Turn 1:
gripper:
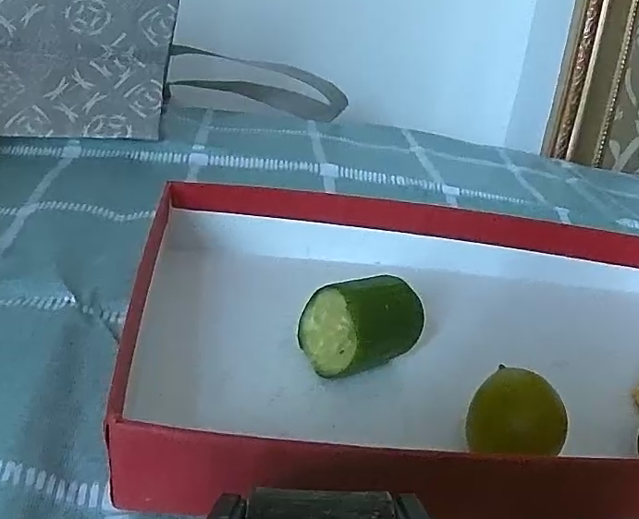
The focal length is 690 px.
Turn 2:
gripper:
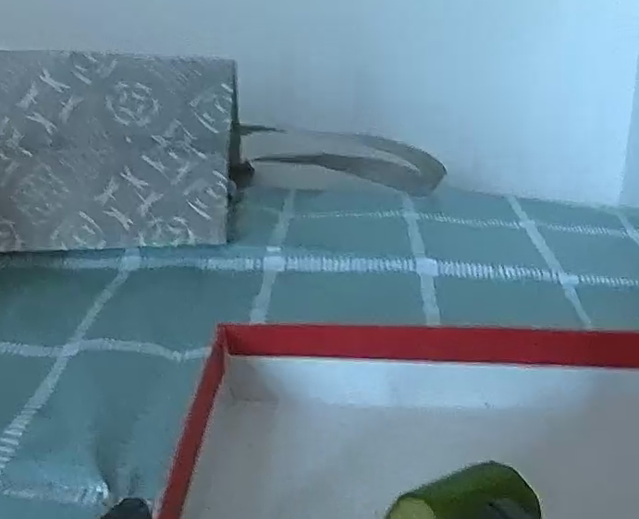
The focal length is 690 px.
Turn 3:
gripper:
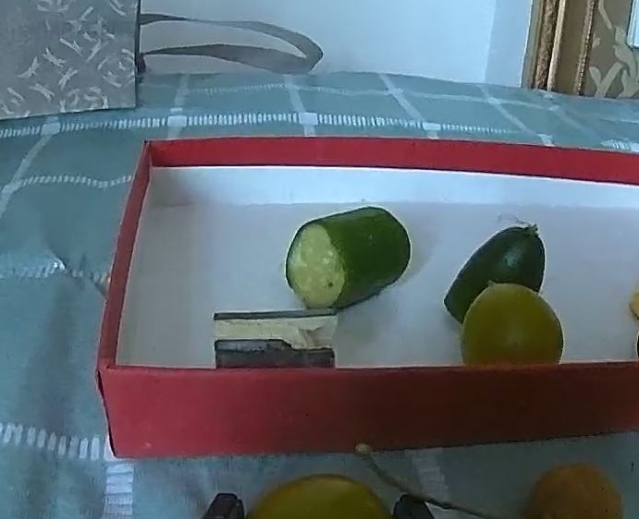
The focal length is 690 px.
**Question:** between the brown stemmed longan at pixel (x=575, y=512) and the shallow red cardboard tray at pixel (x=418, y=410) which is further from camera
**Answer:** The shallow red cardboard tray

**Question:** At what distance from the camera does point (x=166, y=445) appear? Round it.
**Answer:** Around 19 centimetres

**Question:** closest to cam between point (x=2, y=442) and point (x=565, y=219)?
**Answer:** Point (x=2, y=442)

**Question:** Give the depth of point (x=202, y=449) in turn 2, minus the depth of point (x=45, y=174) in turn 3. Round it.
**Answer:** -16 centimetres

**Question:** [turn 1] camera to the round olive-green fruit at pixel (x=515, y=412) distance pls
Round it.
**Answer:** Around 21 centimetres

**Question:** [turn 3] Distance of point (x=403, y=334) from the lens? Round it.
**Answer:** Around 25 centimetres

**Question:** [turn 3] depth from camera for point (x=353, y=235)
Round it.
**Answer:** Around 25 centimetres

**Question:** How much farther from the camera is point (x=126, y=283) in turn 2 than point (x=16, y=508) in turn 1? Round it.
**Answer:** 21 centimetres

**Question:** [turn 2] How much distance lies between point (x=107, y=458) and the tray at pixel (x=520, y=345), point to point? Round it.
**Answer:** Around 17 centimetres

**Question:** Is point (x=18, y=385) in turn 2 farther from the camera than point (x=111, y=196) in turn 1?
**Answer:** Nope

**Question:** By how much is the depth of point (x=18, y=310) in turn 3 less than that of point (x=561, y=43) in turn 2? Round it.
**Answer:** 43 centimetres

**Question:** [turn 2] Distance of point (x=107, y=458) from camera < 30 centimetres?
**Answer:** Yep

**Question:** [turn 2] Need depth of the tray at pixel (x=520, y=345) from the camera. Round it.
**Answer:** Around 28 centimetres

